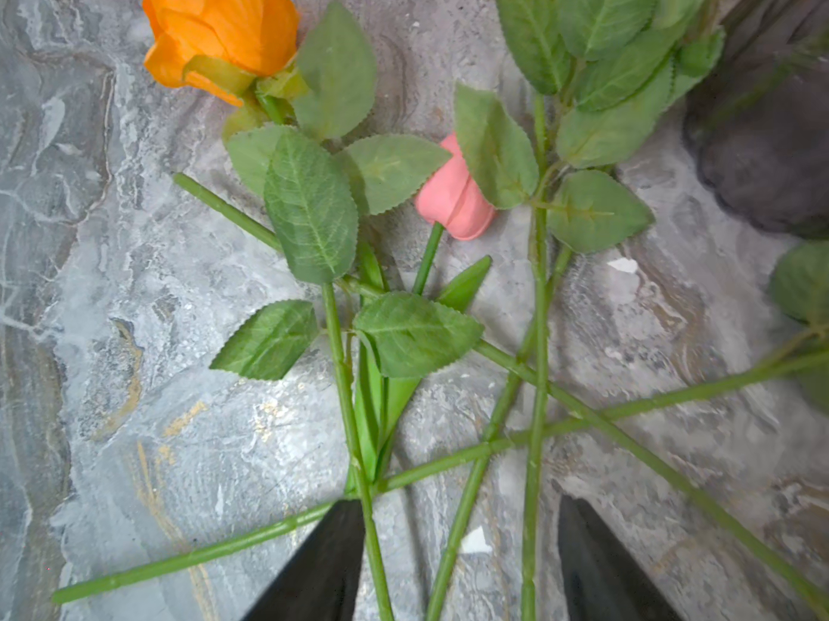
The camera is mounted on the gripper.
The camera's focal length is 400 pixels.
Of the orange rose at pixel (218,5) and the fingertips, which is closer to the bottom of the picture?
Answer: The fingertips.
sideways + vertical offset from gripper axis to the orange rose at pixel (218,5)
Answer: 10.1 cm left / 11.2 cm up.
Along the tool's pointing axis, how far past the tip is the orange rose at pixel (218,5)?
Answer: 12.9 cm.
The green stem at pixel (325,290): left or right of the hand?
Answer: Left.
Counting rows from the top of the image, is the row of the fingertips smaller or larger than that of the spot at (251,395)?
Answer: Larger.
